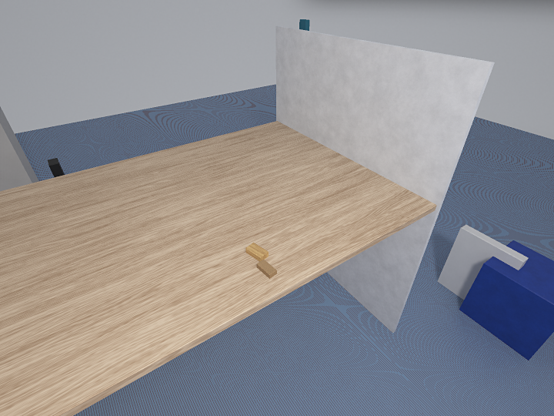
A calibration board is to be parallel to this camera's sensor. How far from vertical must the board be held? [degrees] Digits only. 36
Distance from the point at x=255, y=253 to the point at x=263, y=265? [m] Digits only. 0.057
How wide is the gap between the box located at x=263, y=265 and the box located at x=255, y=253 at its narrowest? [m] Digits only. 0.009
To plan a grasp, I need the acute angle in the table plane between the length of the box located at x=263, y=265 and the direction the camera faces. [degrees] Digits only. 41
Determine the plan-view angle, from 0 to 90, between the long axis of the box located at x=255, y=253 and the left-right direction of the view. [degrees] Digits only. 42
